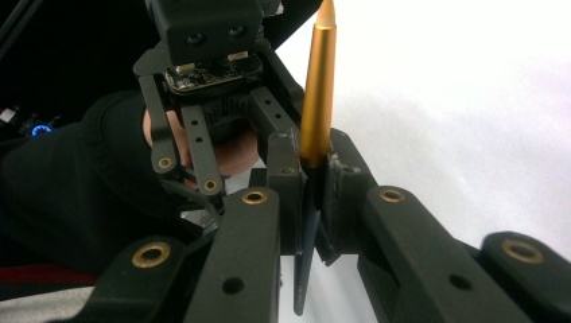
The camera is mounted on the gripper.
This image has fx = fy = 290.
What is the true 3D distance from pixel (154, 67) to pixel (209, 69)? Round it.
approximately 3 cm
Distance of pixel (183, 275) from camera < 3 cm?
no
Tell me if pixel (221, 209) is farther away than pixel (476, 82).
no
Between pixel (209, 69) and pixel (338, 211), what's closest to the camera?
pixel (338, 211)
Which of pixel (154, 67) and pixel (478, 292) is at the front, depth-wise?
pixel (478, 292)
